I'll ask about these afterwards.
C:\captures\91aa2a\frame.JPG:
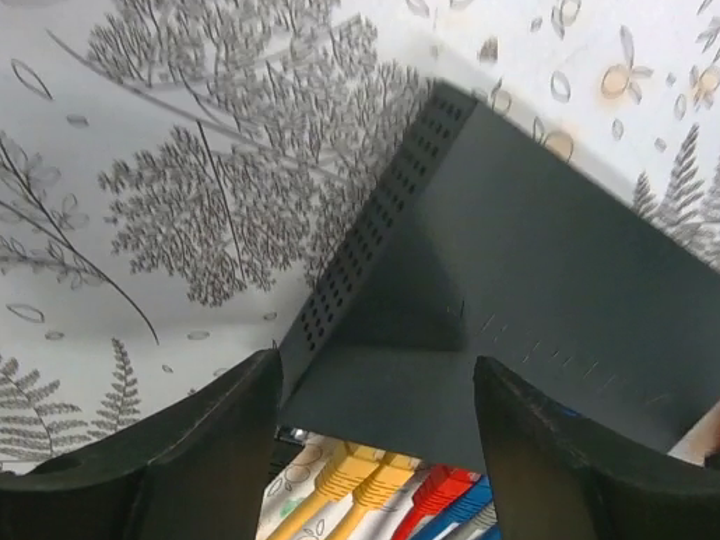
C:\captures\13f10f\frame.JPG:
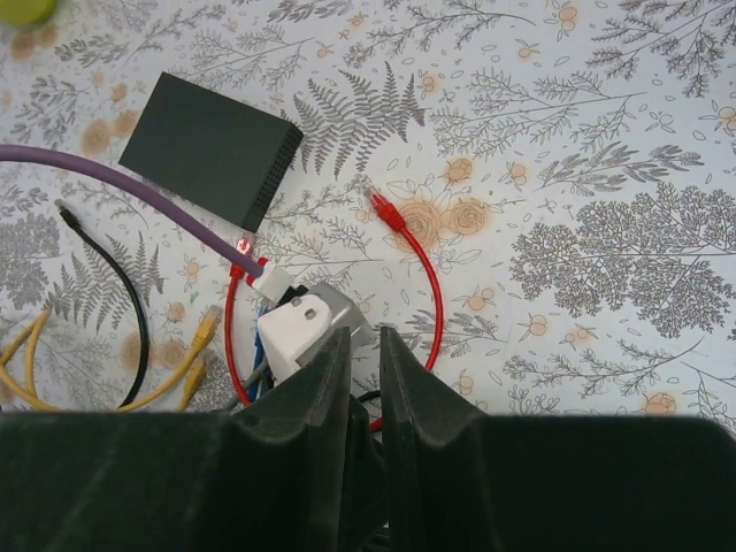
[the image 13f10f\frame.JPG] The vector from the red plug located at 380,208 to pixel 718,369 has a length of 26.2 cm.
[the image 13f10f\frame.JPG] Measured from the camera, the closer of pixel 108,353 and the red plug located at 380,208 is the red plug located at 380,208.
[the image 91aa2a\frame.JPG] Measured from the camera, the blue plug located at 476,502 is 20.6 cm away.
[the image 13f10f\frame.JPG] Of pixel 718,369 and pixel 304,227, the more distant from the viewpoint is pixel 304,227.
